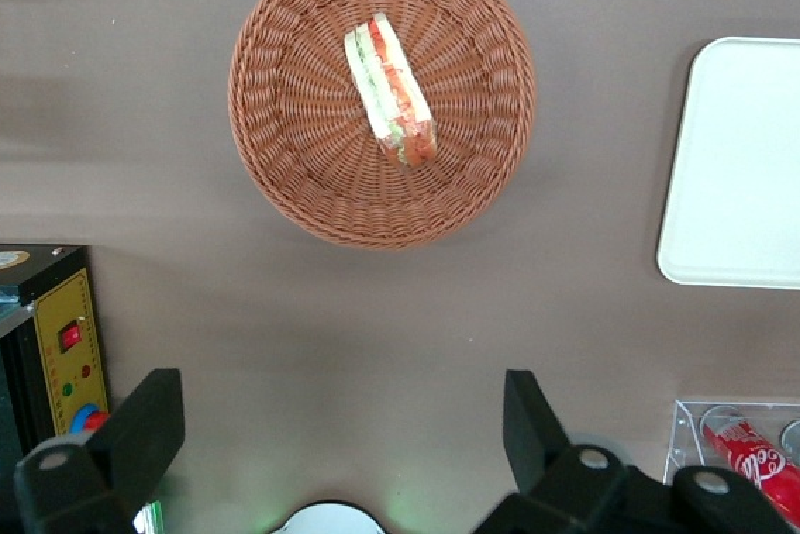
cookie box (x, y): no cookie box in view
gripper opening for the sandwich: 0.051 m
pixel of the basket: (288, 159)
